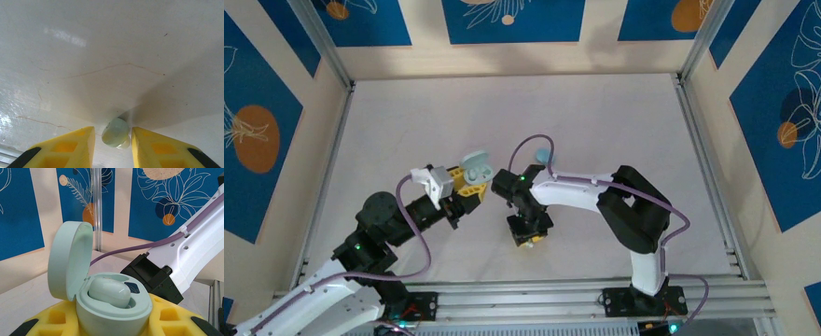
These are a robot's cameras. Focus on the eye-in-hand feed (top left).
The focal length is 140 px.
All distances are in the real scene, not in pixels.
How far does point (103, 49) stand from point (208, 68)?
0.05m

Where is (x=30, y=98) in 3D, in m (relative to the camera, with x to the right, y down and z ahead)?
(-0.055, 0.010, 0.093)

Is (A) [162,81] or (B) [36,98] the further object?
(B) [36,98]

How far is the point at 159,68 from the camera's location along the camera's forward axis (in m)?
0.07

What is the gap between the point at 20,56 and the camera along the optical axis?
0.242 ft

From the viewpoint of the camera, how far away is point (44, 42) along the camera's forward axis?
6.7cm

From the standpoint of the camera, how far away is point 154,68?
0.07m

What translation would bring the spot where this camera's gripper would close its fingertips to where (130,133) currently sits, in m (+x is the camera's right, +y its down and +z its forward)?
(0.013, 0.003, 0.007)

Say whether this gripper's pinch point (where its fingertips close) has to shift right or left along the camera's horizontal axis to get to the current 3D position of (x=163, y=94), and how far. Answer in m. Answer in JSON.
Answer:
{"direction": "right", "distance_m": 0.027}

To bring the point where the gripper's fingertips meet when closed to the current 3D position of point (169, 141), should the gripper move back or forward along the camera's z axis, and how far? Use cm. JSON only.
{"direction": "back", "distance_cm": 2.4}

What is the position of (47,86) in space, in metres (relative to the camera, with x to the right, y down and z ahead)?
(-0.039, 0.001, 0.084)

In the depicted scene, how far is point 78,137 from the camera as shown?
74mm

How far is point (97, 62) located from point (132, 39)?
0.068 feet

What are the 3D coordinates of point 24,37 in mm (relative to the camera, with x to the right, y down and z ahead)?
(-42, -23, 67)

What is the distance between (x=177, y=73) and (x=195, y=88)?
0.01 metres

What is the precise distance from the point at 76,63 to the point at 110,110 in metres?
0.04

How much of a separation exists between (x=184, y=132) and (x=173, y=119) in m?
0.01

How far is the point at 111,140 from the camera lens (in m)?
0.09

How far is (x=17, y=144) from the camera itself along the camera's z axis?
14.0 cm

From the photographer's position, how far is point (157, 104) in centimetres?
8.1

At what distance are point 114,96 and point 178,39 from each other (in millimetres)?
44

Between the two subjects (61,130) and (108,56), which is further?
(61,130)

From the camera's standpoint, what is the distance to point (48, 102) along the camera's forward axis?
9.4cm

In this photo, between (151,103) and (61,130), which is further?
(61,130)

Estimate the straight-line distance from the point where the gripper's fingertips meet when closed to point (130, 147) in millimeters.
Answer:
30
